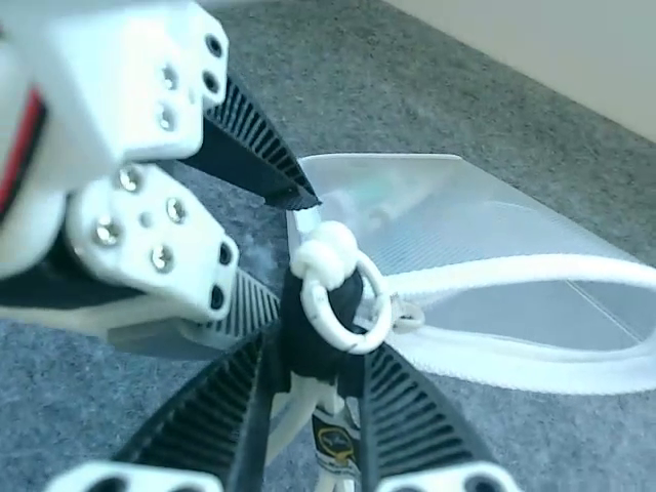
> The point at [527, 123] — depth? Round it. Say it as you would aloud.
forty-one centimetres
> Measure the point at [561, 404] to the point at [254, 374], straight line. Round it. Say it as you would aloud.
twenty-two centimetres
> What is the distance between the point at [527, 123] and the point at [579, 125], measured point to point? Round it. Say it as you would aloud.
five centimetres
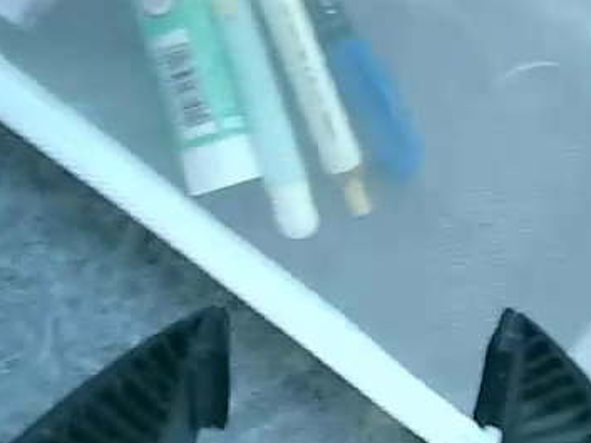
> The point at [22, 191] — depth? Round it. Say it as you would aloud.
twenty-two centimetres
> Measure the point at [295, 256] to the point at [330, 52], straight line. Round it. Say it as you would aloud.
six centimetres
> What is the distance between the point at [119, 122] and the point at [526, 233], measured point to point? Round it. Say it as you would aloud.
twelve centimetres
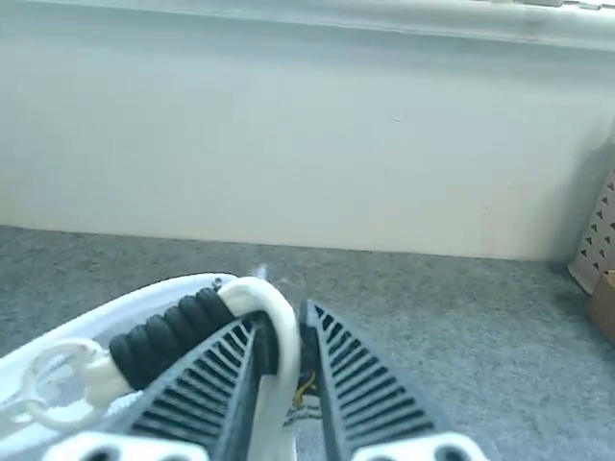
> The point at [62, 137] — depth? Round it. Say it as you would aloud.
forty-six centimetres
> Measure the point at [62, 137] to the point at [305, 101], straight line. Round it. Say it as you would aloud.
twenty-six centimetres
> What is the distance between the point at [564, 242] and the point at [306, 34], measured point to point? Round it. Say it as you would aloud.
thirty-nine centimetres
